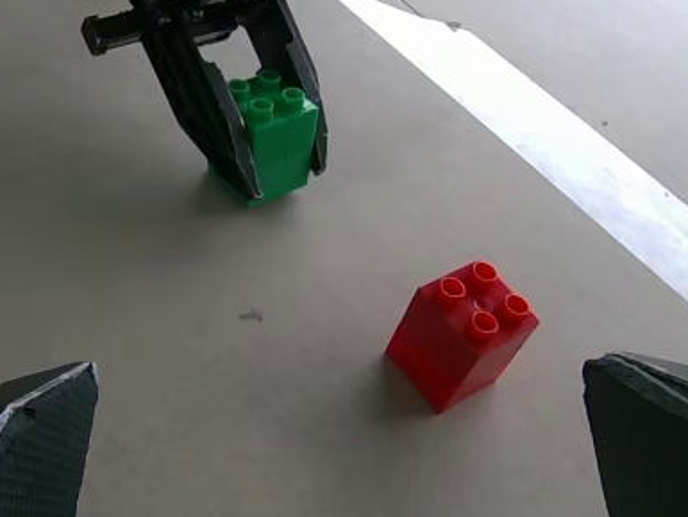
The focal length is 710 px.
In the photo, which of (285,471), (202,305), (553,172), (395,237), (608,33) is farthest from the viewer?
(608,33)

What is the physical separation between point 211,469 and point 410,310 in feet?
0.270

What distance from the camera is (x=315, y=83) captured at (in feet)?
0.968

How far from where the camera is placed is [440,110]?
0.365 meters

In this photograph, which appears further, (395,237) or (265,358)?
(395,237)

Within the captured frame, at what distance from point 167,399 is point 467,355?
0.096m

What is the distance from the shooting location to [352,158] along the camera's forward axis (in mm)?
322

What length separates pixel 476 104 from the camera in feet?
1.235

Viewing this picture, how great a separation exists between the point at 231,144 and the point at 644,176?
0.220 meters

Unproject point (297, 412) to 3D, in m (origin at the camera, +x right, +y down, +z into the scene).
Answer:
(-0.015, 0.050, 0.227)

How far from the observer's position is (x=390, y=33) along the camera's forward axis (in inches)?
15.90

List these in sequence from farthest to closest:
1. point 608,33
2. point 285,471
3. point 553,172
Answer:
point 608,33
point 553,172
point 285,471

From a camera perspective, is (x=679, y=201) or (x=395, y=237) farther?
(x=679, y=201)

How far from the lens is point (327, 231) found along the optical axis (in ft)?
0.942

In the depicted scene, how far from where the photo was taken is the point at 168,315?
0.240 meters

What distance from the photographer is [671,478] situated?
0.078m

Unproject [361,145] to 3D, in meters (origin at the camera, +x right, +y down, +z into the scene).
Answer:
(0.007, -0.051, 0.330)

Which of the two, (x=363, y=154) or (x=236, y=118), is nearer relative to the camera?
(x=236, y=118)

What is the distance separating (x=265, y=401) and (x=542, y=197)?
0.176m

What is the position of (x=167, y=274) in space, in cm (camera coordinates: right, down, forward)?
(-6.5, 0.6, 25.2)

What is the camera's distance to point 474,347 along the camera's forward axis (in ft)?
0.726

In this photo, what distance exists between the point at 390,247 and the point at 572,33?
0.246 m

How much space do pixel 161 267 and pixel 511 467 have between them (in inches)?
5.52
